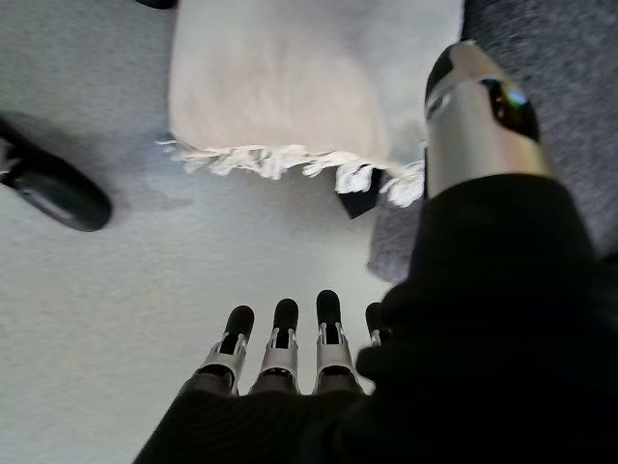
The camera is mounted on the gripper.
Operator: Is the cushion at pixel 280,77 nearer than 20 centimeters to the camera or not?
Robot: no
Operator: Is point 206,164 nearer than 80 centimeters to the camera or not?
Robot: yes
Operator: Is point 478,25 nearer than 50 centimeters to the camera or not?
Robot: yes
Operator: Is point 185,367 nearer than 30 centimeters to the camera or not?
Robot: no
